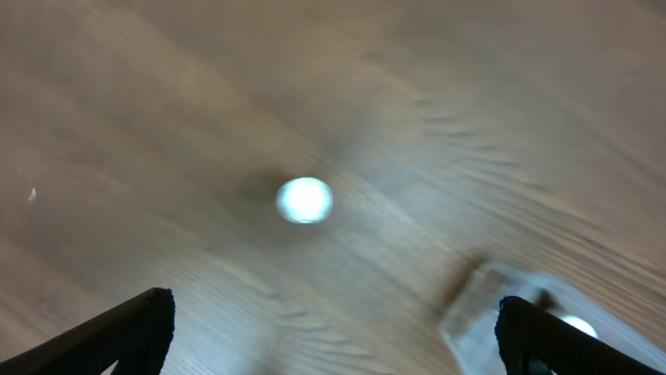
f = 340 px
Q1. distance from point (x=615, y=20) to point (x=606, y=183)?
A: 15.0 inches
B: 4.0 inches
C: 7.7 inches
A1. C

Q2. Checking: how far is point (x=606, y=183) from my camera right now?
A: 8.7 inches
B: 16.0 inches
A2. B

Q3. Please report the distance between the lens and point (x=615, y=20).
A: 15.8 inches
B: 33.9 inches
C: 155.7 inches
D: 72.7 inches
A3. A

Q4. Estimate the camera's range to point (x=88, y=224).
A: 28.7 inches
B: 14.9 inches
A4. B

Q5. Let me know the depth of point (x=437, y=329).
A: 24.1 inches
B: 10.3 inches
C: 6.8 inches
D: 15.8 inches
A5. D

